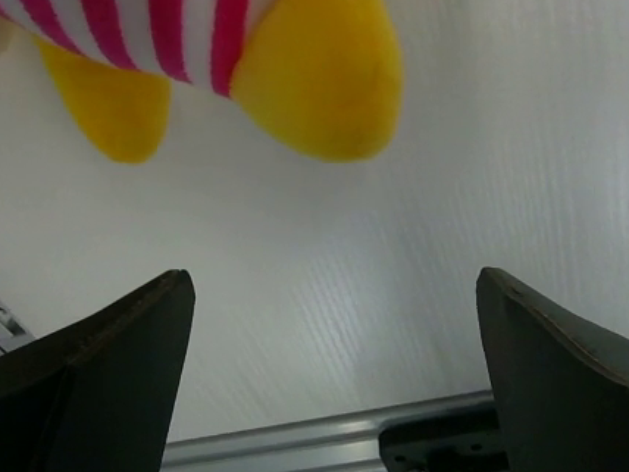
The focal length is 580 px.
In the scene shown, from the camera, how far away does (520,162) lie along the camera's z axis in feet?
0.63

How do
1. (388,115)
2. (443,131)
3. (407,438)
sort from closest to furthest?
(388,115), (443,131), (407,438)

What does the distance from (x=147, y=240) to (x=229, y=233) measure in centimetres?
3.2

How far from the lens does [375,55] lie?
0.11 metres

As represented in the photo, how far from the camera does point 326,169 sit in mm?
197

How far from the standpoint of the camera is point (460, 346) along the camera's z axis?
258mm

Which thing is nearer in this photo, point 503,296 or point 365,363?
point 503,296

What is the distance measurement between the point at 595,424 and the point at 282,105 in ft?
0.25

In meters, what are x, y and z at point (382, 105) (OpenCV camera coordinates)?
(0.013, -0.026, 0.111)

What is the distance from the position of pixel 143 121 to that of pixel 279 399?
0.595ft

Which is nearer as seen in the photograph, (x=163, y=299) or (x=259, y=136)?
(x=163, y=299)

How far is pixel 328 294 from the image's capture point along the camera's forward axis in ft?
0.78

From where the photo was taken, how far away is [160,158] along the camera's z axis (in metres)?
0.20

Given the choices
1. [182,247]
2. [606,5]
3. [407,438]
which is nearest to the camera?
[606,5]

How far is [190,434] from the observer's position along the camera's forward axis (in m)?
0.31

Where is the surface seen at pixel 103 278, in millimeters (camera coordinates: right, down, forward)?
(-85, 17, 235)

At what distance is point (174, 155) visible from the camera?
0.19 metres

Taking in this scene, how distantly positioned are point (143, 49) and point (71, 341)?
5.5cm

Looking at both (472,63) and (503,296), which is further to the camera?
(472,63)

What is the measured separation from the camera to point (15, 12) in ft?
0.35

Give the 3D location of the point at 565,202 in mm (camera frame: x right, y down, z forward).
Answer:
(90, -12, 203)

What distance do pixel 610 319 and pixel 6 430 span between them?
24.0cm

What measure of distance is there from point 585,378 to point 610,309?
17.8 centimetres
